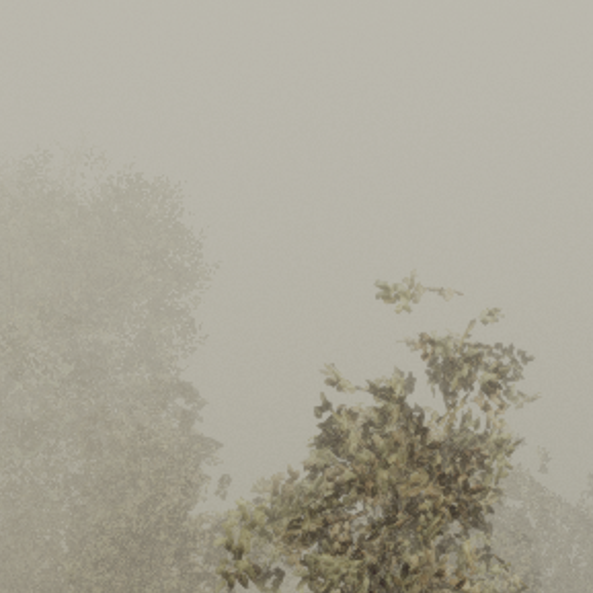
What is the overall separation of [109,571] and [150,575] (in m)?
1.04

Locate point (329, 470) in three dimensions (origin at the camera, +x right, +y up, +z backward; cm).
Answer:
(39, -159, -658)

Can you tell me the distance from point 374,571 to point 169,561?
953 cm

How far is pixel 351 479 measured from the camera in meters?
5.65

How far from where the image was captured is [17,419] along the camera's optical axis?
77.9 feet

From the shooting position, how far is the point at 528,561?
17.0 meters

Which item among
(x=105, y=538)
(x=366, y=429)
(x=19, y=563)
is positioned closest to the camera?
(x=366, y=429)

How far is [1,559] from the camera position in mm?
20871

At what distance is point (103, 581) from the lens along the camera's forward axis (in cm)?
1503

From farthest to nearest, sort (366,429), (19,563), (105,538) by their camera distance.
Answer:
(19,563)
(105,538)
(366,429)

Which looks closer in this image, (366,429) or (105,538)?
(366,429)

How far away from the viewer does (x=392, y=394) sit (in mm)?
5714

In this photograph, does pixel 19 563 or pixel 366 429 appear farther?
pixel 19 563

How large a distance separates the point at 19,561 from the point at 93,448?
506cm

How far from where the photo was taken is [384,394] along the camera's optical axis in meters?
6.37

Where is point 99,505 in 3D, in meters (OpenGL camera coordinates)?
(-4.60, -4.98, -18.49)

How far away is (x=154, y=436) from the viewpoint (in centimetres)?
1812

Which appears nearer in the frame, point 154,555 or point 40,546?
point 154,555

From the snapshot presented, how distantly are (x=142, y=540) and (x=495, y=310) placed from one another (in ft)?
36.6

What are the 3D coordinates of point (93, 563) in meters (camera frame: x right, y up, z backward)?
(-3.79, -5.12, -15.04)

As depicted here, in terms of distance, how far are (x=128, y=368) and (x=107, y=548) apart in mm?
6497

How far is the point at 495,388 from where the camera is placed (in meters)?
5.96

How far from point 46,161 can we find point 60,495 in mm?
9888
